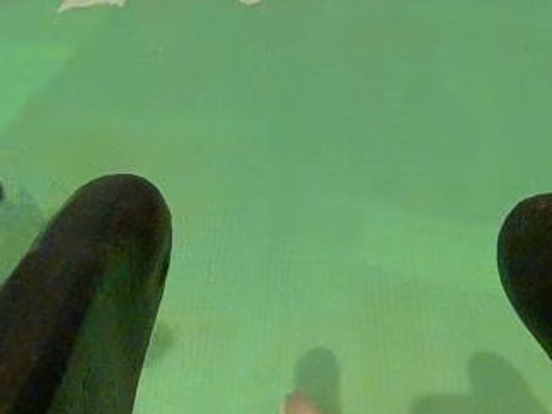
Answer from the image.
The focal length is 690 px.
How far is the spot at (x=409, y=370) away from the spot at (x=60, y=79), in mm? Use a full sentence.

The actual distance between the spot at (x=409, y=370) and the spot at (x=60, y=79) is close to 286 mm.

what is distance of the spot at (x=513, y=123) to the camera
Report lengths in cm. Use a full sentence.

The depth of the spot at (x=513, y=123) is 35.7 cm.

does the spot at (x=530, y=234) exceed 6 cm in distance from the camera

yep

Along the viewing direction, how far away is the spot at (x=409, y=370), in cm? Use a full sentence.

From the lens, the spot at (x=409, y=370) is about 25.9 cm away.

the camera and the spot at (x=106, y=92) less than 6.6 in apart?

nope

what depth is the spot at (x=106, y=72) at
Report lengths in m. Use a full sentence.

In camera coordinates, the spot at (x=106, y=72) has a depth of 0.427 m.

